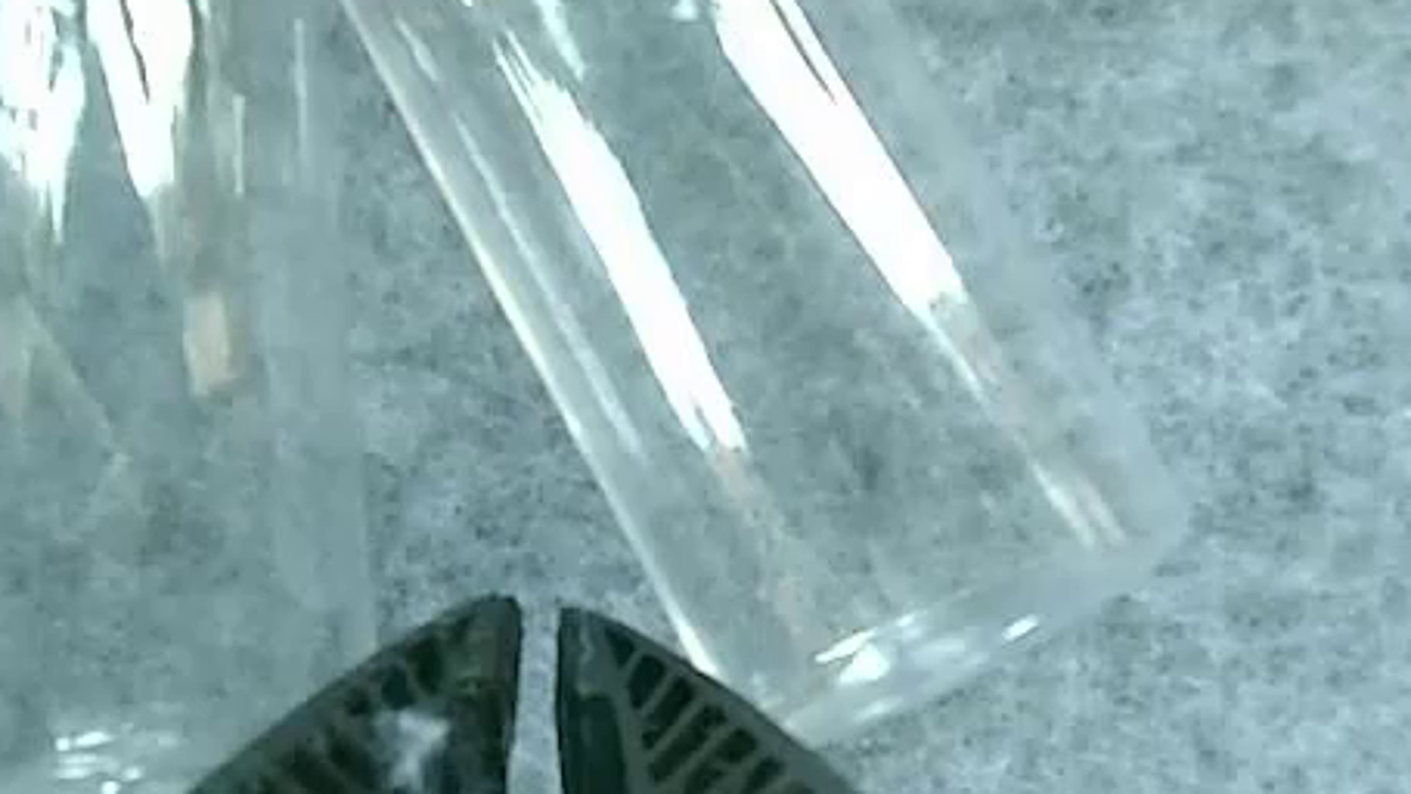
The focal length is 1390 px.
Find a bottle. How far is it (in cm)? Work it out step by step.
Pixel: (863, 448)
Endpoints: (473, 243), (892, 19)
Size in pixels = sqrt((892 - 473)^2 + (243 - 19)^2) = 475 px
Real size: about 5.0 cm
Depth = focal length * real size / size in pixels = 1390 * 5.0 / 475 = 14.6 cm
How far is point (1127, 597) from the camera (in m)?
0.14
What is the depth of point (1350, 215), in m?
0.14
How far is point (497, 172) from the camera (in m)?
0.14
